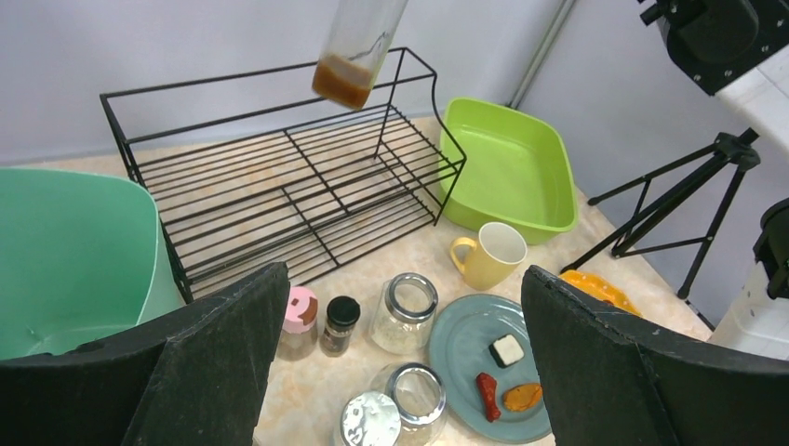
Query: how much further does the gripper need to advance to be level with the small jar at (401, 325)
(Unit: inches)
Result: It's 5.9 in.
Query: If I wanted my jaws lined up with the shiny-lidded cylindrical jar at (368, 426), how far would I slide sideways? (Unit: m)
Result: That's 0.030 m left.
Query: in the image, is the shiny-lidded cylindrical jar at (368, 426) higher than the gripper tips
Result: No.
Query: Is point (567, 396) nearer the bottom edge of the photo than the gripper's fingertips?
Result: Yes.
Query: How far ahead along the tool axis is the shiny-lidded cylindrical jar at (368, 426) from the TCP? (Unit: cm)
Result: About 1.3 cm along the axis.
